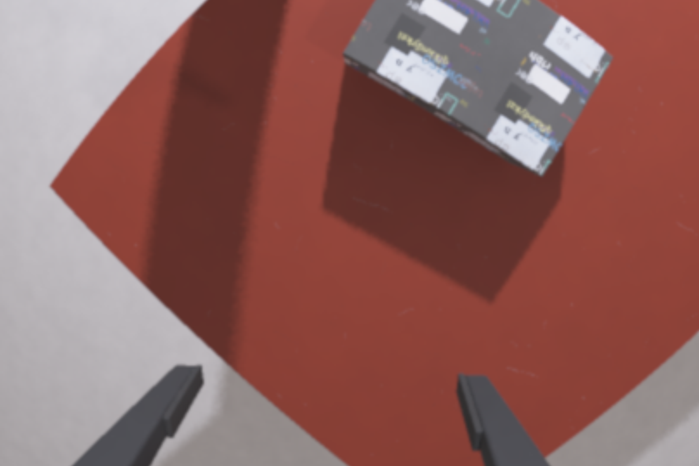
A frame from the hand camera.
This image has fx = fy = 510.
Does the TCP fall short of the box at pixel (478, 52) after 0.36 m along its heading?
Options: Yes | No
No
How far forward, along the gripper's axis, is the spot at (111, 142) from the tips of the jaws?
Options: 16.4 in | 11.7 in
11.7 in
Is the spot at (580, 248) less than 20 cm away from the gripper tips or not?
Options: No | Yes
No
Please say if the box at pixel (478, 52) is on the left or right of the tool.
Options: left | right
right
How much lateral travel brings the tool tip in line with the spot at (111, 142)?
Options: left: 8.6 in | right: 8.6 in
left: 8.6 in
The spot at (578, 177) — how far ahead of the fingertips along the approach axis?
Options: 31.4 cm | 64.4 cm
31.4 cm
